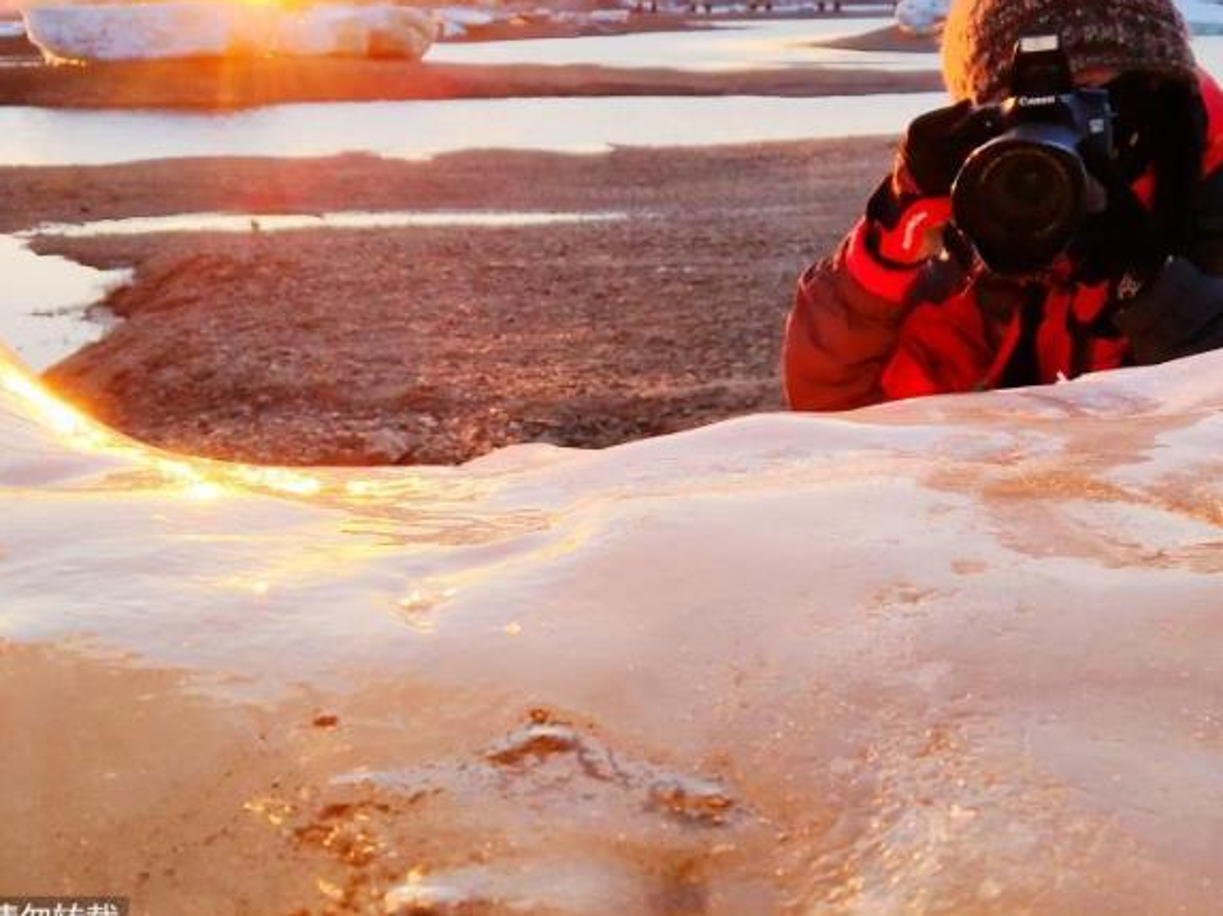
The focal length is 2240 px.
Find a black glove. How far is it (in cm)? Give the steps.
Pixel: (1119, 237)
Opposite edges: (1106, 158), (1126, 301)
Span in the image = √((1126 - 1106)² + (301 - 158)²) = 144 px
Real span ≈ 11.6 cm
Depth = focal length · real span / span in the image = 2240 · 11.6 / 144 = 180.4 cm
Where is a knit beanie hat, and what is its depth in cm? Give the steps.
Pixel: (1066, 9)
Opposite edges: (942, 28), (1172, 3)
Span in the image = √((1172 - 942)² + (28 - 3)²) = 231 px
Real span ≈ 19.3 cm
Depth = focal length · real span / span in the image = 2240 · 19.3 / 231 = 187.2 cm
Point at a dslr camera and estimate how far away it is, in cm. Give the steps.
Pixel: (1036, 165)
Opposite edges: (1002, 273), (1060, 41)
Span in the image = √((1060 - 1002)² + (273 - 41)²) = 239 px
Real span ≈ 18.3 cm
Depth = focal length · real span / span in the image = 2240 · 18.3 / 239 = 171.5 cm
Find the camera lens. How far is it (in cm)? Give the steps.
Pixel: (1021, 201)
Opposite edges: (991, 267), (1047, 139)
Span in the image = √((1047 - 991)² + (267 - 139)²) = 140 px
Real span ≈ 10.6 cm
Depth = focal length · real span / span in the image = 2240 · 10.6 / 140 = 169.6 cm
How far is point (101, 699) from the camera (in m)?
1.155
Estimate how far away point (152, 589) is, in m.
1.229
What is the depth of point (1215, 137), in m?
1.842
